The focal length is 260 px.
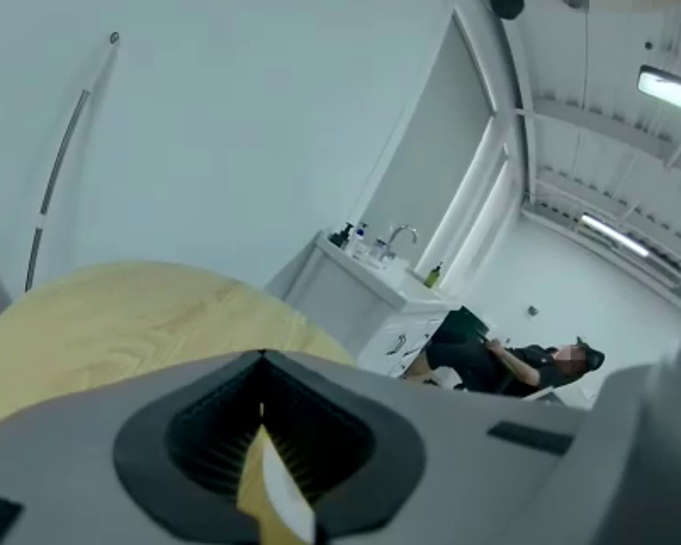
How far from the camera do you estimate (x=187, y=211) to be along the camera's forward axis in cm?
71.4

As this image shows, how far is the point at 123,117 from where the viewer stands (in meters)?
0.433

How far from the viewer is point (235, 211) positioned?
837mm

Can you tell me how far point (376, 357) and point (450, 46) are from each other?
197.1cm

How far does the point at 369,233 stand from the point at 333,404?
1.603 metres

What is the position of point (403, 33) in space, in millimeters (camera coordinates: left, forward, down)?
(-364, 898, -1047)

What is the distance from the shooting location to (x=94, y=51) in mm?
286

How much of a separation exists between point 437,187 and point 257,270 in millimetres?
1687

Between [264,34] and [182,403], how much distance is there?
91.9 cm

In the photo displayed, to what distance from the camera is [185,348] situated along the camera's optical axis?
12.39 inches

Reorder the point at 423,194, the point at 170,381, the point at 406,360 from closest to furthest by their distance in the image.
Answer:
the point at 170,381 < the point at 406,360 < the point at 423,194

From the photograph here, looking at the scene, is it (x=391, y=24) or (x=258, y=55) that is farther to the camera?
(x=391, y=24)

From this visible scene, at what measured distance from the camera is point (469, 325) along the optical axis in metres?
2.362

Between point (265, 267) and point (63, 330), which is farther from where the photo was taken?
point (265, 267)

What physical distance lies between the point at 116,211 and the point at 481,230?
4.006 meters

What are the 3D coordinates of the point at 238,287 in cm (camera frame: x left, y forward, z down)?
(22.7, 55.2, 4.0)

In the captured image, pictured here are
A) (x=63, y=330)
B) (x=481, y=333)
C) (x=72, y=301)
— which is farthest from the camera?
(x=481, y=333)

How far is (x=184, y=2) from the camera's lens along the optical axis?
361mm

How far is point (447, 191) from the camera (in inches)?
89.67

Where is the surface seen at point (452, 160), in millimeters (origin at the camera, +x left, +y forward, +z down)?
(-983, 2060, -896)

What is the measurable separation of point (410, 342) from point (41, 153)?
1.720m

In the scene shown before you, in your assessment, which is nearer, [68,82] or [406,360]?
[68,82]

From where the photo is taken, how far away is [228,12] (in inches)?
17.79
